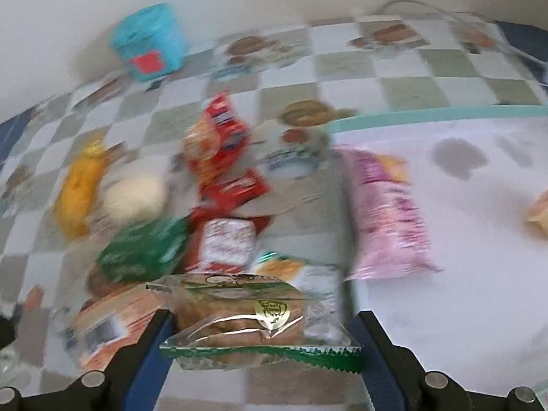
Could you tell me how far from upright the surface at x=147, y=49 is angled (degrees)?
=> Approx. 10°.
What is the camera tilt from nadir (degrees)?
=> Approx. 34°.
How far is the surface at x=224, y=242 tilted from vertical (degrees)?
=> Approx. 72°.
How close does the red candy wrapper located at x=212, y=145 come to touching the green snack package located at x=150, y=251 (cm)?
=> Approx. 5.1 centimeters.
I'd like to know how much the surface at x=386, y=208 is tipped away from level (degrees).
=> Approx. 11°.
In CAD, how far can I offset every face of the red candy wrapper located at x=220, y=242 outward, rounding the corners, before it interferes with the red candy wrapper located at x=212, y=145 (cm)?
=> Approx. 4.2 centimeters.
